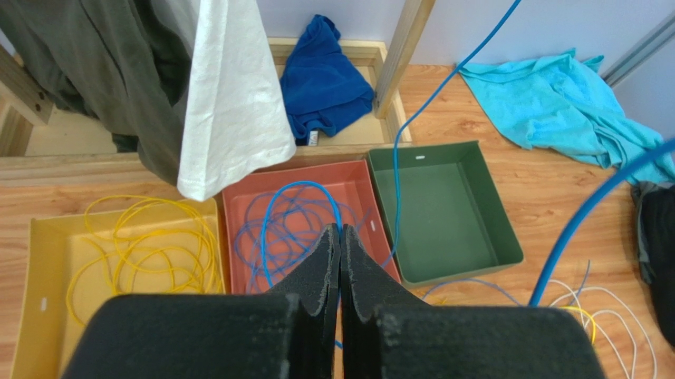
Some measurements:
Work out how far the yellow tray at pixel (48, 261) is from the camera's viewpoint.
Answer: Its depth is about 39.0 cm.
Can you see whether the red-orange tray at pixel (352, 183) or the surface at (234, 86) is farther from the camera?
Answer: The red-orange tray at pixel (352, 183) sits farther back.
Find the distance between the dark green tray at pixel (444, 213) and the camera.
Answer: Roughly 54.3 cm.
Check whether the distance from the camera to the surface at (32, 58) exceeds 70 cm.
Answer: nope
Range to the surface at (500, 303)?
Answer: I'd say 49.4 cm.
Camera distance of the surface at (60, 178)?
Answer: I'd say 44.7 cm.
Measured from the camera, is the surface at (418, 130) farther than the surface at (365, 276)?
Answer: yep
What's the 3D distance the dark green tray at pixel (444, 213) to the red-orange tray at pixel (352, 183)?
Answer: About 15.3 cm apart.
